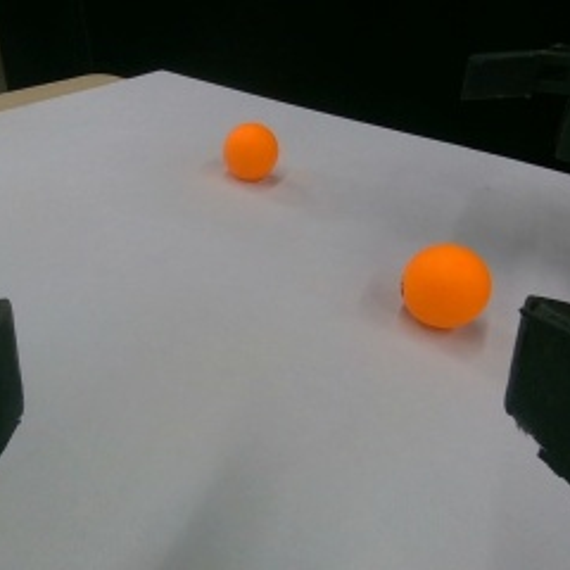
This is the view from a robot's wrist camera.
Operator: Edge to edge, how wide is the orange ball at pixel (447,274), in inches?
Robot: 1.5 inches
